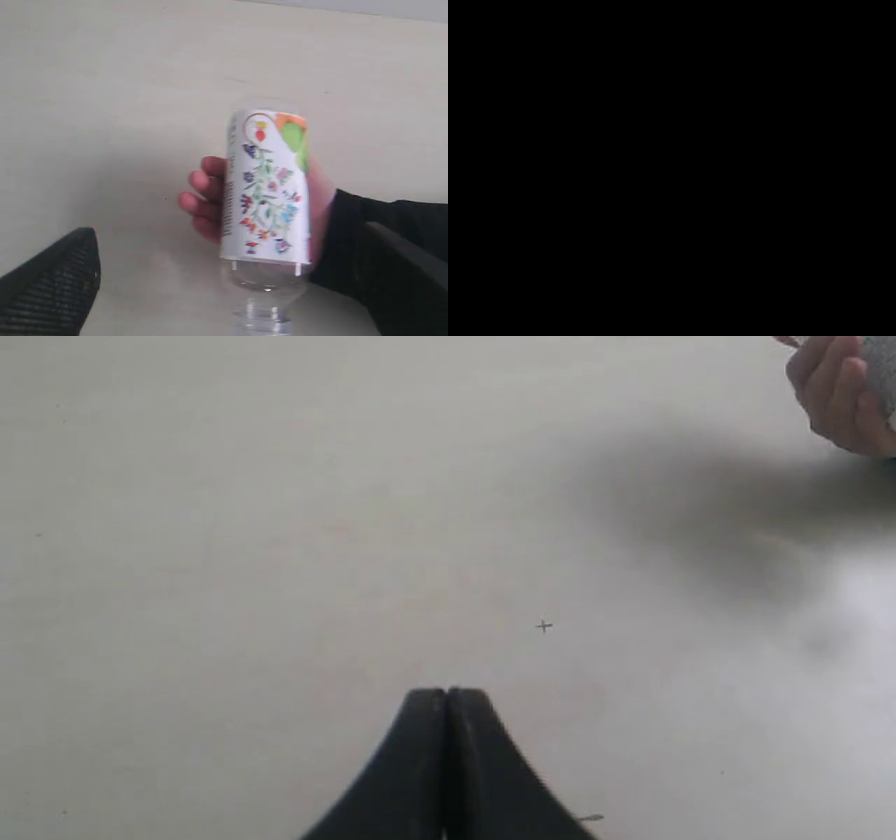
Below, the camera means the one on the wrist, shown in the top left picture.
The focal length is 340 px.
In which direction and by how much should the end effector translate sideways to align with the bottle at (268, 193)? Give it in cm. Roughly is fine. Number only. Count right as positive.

3

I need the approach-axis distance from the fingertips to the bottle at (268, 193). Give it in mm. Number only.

95

